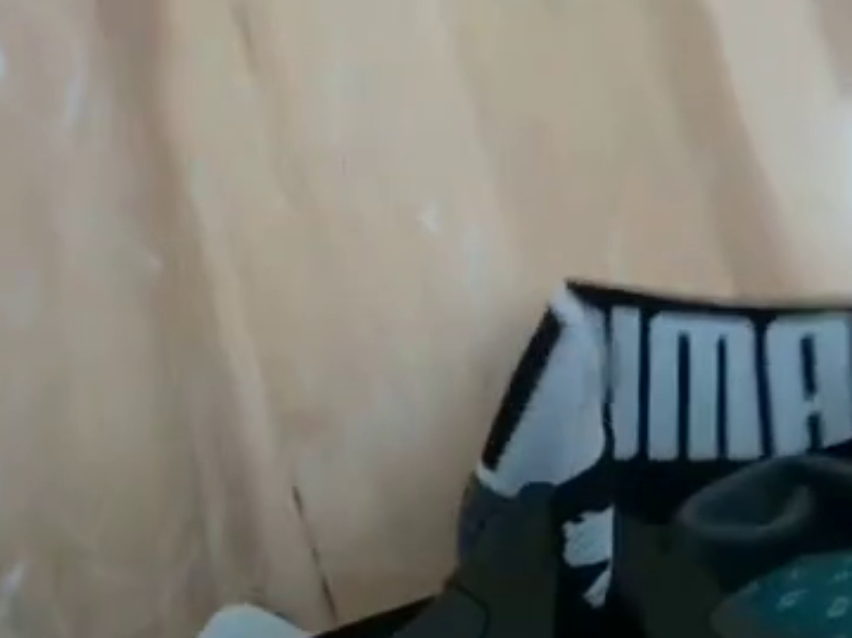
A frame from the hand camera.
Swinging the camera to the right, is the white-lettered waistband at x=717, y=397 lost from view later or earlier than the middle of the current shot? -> later
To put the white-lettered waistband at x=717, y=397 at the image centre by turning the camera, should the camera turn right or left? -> right
